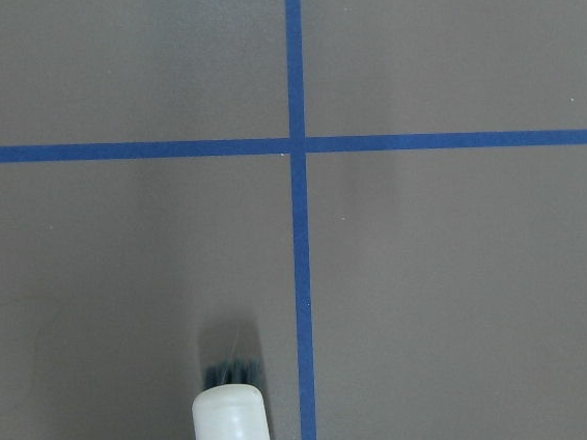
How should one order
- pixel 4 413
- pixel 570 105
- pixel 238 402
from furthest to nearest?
1. pixel 570 105
2. pixel 4 413
3. pixel 238 402

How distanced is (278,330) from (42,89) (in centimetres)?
21.1

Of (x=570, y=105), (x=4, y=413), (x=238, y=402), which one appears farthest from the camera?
(x=570, y=105)

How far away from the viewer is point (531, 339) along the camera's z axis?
1.060ft

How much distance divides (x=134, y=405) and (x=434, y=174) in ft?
0.80

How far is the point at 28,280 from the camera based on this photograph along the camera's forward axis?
29.2cm

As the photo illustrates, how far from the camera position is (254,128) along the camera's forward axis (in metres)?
0.31

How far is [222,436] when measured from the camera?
0.858 ft

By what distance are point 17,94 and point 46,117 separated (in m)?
0.02

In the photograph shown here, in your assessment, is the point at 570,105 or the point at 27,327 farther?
the point at 570,105

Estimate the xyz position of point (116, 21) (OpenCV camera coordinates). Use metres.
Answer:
(-0.111, -0.124, 0.300)

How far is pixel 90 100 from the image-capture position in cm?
29.8

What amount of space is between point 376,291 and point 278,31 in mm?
179

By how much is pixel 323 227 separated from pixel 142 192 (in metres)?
0.12

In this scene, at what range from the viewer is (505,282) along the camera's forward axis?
32.2 cm

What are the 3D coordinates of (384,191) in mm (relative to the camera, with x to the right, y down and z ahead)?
(59, -19, 315)

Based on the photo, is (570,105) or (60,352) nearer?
(60,352)

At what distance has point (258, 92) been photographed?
1.010 feet

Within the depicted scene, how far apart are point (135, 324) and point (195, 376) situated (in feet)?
0.17

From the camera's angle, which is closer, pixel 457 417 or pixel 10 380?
pixel 10 380

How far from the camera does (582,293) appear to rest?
0.33 m

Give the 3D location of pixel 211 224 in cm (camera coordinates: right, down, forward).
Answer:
(-5.2, 0.3, 30.4)

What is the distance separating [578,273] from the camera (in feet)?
1.07
